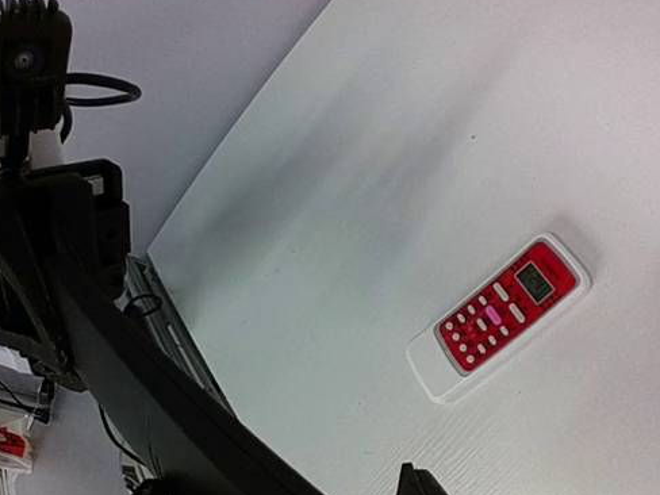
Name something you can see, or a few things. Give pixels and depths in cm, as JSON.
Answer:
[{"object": "remote", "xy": [507, 307], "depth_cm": 29.2}]

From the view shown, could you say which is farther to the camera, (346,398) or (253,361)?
(253,361)

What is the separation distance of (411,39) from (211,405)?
1.574 feet

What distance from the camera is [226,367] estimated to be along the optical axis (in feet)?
1.48

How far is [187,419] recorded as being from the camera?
0.08m

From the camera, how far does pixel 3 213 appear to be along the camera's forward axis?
14.5 centimetres

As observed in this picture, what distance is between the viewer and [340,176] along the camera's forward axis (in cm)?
45.8

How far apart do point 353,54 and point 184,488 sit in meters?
0.52

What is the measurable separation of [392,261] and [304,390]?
0.13 metres

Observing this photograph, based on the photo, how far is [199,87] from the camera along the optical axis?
583mm

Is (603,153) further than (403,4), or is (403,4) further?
(403,4)

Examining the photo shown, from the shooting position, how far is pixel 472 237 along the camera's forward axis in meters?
0.35

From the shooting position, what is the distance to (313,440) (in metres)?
0.36

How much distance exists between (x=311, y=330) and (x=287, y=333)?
0.03 meters

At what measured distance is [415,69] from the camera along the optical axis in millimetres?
451

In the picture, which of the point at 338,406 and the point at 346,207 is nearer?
the point at 338,406

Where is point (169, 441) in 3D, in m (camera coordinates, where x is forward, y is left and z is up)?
(0.080, 0.030, -0.037)

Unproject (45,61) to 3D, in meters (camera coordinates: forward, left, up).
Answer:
(0.139, 0.103, 0.070)
